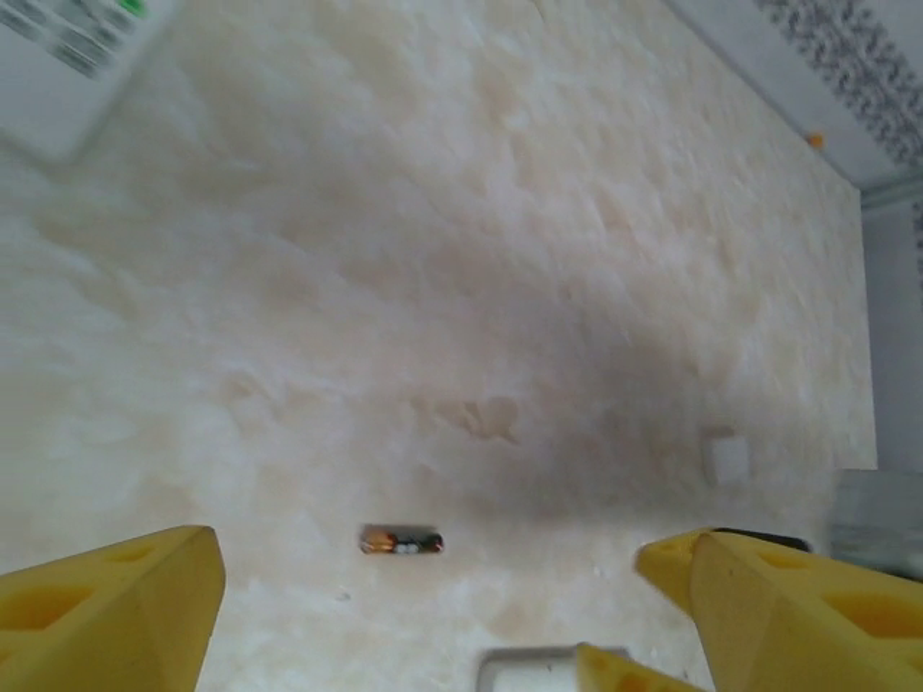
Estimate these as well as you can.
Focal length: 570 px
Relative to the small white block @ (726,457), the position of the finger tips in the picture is lower.
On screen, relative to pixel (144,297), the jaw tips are lower.
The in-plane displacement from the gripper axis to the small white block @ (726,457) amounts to 0.23 m to the right and 0.22 m down.
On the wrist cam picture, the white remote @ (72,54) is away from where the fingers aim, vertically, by 0.08 m up.
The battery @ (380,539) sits 0.19 m from the gripper's fingertips.
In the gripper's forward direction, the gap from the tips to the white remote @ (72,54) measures 0.18 m.
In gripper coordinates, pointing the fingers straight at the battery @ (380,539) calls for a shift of 0.04 m to the left and 0.13 m down.
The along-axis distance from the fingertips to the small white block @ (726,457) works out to 0.32 m.
